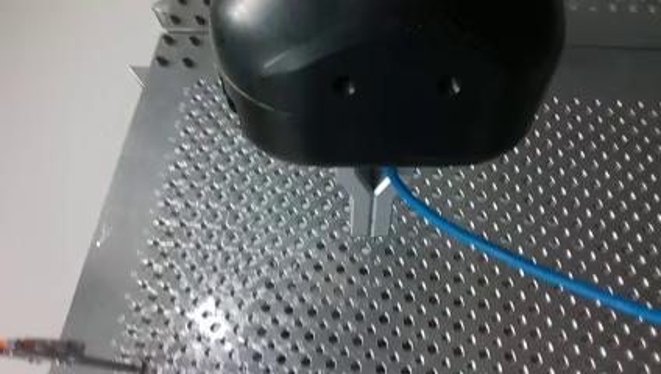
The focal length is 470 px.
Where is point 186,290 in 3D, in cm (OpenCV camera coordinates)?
(-13.0, 7.7, 41.2)

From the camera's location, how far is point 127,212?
44.6cm

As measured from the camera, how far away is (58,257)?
17.10 inches

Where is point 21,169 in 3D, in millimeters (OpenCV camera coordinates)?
(-322, -33, 486)

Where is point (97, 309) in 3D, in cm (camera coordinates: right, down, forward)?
(-20.6, 9.3, 41.0)

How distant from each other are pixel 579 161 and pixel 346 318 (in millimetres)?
257

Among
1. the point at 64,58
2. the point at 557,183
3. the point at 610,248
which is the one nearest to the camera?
the point at 610,248

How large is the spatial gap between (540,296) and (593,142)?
16.1 centimetres

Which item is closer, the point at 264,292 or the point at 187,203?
the point at 264,292

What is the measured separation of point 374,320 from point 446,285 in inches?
2.67

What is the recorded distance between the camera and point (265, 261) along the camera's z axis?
1.373ft

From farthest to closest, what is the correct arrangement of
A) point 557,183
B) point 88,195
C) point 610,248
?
point 88,195 → point 557,183 → point 610,248

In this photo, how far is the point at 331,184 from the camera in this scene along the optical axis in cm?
44.7

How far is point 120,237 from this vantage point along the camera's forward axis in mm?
436

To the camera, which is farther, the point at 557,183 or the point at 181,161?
the point at 181,161

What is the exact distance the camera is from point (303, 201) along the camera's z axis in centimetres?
44.1

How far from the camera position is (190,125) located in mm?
481

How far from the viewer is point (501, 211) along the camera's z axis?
0.42 m

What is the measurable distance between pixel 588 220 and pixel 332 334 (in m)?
0.24

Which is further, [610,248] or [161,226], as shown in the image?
[161,226]

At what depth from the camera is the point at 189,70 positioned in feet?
1.67

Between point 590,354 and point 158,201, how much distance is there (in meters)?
0.39

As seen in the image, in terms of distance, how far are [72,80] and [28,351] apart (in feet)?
1.24
